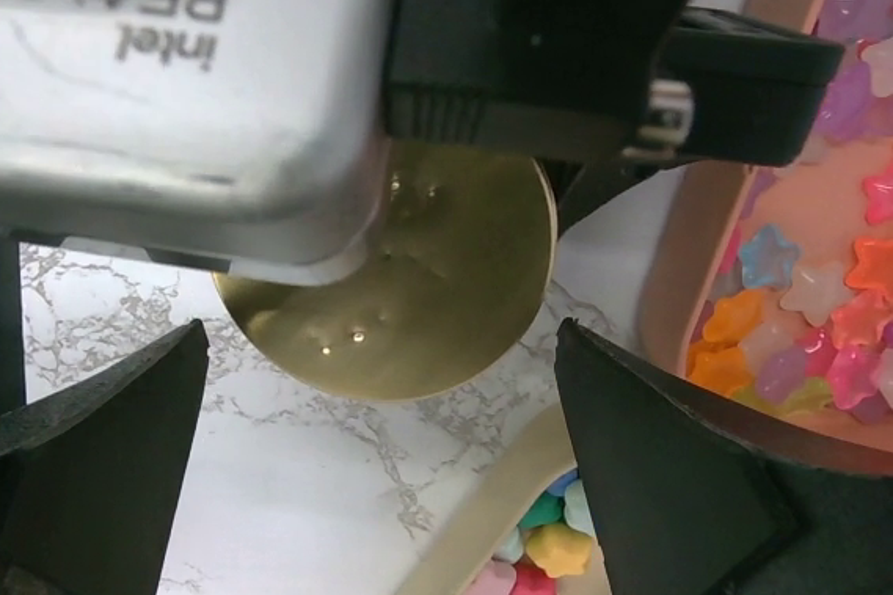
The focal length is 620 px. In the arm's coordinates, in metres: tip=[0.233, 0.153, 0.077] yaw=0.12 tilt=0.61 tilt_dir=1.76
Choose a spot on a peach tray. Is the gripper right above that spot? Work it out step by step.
Peach tray: pixel (705, 245)
Spot straight below the gripper: (380, 346)
Error right in the picture ≈ 0.089 m
Error up in the picture ≈ 0.018 m
Picture right, in the arm's axes = (cos(yaw), sin(yaw)) = (cos(0.12), sin(0.12)) = (0.993, 0.120)
Picture up, in the arm's axes = (-sin(yaw), cos(yaw)) = (-0.120, 0.993)
Move = error right × picture right + error up × picture up = 0.089 × (0.993, 0.120) + 0.018 × (-0.120, 0.993) = (0.086, 0.029) m
Goal = tip + move = (0.233, 0.153) + (0.086, 0.029) = (0.319, 0.182) m
Distance to move = √(0.086² + 0.029²) = 0.091 m
Lined up (within 0.02 m)? 0.091 ≥ 0.02, so no
